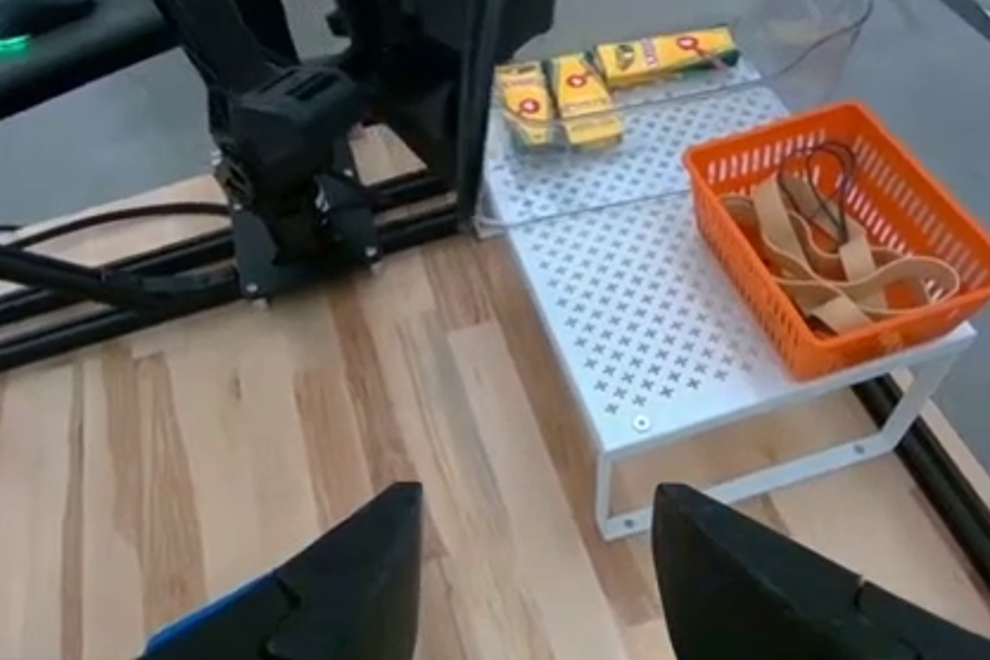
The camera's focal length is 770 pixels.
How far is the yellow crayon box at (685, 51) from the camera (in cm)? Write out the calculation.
True size ≈ 10.0 cm
Edges: (601, 68), (731, 42)
Size in the image = √((731 − 601)² + (68 − 42)²) = 133 px
Depth = focal length × true size / size in the image = 770 × 10.0 / 133 = 57.9 cm
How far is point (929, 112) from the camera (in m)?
1.963
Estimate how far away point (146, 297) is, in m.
0.662
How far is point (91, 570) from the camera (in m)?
0.564
